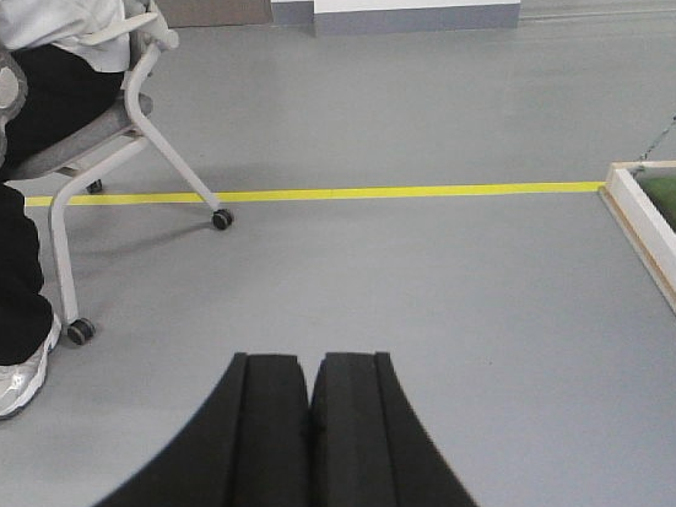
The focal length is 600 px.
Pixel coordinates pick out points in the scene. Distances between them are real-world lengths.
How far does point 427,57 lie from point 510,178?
108.0 centimetres

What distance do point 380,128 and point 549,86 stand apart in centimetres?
71.4

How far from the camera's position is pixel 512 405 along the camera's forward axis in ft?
3.79

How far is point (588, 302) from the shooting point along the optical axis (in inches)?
54.03

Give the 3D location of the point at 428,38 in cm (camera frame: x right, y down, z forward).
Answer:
(42.8, -101.3, 288.9)

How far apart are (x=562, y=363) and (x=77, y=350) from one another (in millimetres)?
1014

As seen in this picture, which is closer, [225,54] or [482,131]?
[482,131]

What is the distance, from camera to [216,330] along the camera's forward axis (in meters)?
1.35

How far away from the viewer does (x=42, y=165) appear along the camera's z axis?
45.47 inches

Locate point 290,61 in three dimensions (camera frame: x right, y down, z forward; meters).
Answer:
(-0.215, -0.864, 2.735)

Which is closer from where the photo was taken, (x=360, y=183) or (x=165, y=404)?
(x=165, y=404)

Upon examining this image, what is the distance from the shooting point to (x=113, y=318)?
1.40 m

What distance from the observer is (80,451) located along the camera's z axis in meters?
1.11

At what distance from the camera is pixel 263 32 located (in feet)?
10.21

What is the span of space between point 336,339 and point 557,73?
1.70 meters

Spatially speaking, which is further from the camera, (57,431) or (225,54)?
(225,54)

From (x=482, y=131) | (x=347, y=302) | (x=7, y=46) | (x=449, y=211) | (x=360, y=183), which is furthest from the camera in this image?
(x=482, y=131)

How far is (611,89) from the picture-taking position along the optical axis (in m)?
2.31

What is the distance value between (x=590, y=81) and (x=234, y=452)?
257.6 centimetres

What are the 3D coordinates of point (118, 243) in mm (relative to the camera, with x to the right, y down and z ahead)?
(-596, -26, 1641)

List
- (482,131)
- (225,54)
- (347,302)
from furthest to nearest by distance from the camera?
(225,54)
(482,131)
(347,302)

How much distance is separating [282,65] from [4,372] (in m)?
1.91

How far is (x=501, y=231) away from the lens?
1.60 meters
